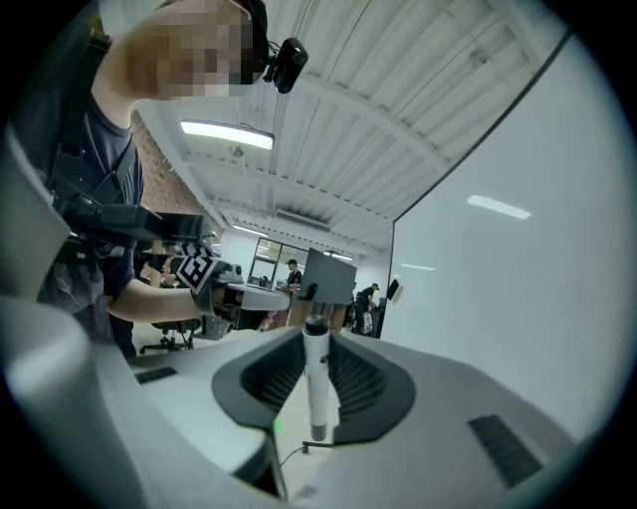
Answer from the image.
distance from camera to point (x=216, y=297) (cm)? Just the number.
21.5
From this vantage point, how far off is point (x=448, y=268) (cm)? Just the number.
40.4
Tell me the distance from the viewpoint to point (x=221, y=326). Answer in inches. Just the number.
8.3
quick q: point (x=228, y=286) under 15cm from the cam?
No
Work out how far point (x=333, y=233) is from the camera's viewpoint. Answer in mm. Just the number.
4692
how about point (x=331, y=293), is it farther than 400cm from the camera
No
